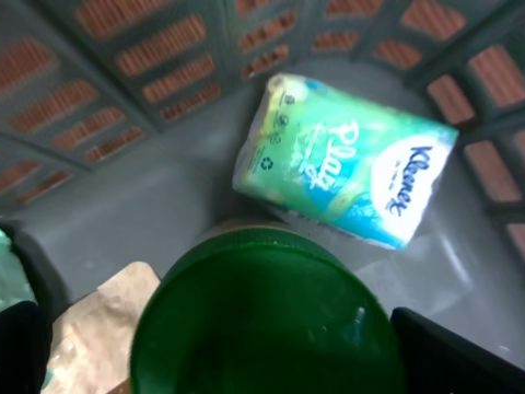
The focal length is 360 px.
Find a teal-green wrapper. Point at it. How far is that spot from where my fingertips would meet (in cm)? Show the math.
Where the fingertips would meet: pixel (210, 323), depth ~ 9.5 cm
Teal-green wrapper: pixel (341, 160), depth ~ 13.5 cm
Ahead = object depth - fingertip depth = 13.5 - 9.5 = 4.0 cm
Right of the fingertips ~ 5.0 cm
Down from the fingertips ~ -4.8 cm
Distance = sqrt(ahead**2 + right**2 + down**2) = sqrt(4.0**2 + 5.0**2 + (-4.8)**2) = 8.0 cm
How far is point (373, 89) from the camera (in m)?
0.156
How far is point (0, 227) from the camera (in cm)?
16.2
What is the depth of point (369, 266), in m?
0.166
